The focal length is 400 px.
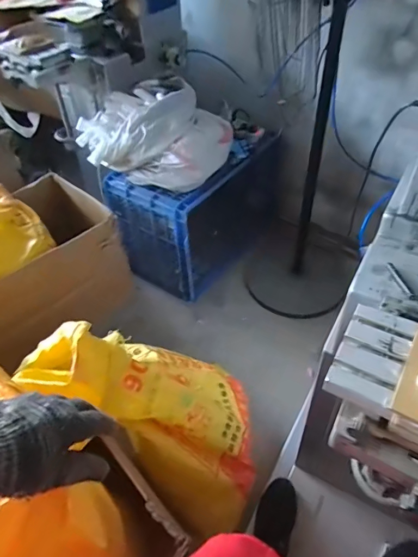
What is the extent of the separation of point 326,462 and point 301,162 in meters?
0.964

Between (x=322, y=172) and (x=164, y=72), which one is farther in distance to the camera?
(x=322, y=172)

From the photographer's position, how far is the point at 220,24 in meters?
1.759

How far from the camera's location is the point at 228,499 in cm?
102.9

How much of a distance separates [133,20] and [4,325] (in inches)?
46.74

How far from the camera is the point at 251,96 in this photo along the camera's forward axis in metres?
1.727

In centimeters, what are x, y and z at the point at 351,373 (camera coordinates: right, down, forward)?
(27.7, 18.5, 78.3)

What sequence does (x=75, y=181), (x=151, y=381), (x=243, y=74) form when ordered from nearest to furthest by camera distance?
(x=151, y=381) < (x=243, y=74) < (x=75, y=181)

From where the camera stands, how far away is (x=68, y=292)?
4.395 ft

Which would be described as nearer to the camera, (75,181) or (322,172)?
(322,172)

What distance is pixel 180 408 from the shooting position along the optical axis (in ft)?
3.182

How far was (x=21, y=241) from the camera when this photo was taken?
4.429ft

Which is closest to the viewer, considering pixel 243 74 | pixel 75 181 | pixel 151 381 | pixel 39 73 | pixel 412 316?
pixel 412 316

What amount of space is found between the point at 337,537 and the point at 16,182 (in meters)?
1.720

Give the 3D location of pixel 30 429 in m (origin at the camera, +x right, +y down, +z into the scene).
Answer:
(-0.144, 0.122, 0.325)

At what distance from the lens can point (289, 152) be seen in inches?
56.78

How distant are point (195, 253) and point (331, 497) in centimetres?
105.9

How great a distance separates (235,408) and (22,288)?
0.728 metres

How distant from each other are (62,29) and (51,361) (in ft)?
3.737

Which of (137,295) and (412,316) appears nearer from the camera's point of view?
(412,316)

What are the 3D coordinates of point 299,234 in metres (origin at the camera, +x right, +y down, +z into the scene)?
(0.349, -0.169, 1.552)

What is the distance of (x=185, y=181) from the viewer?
140.4cm

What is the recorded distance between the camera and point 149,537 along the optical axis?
891mm
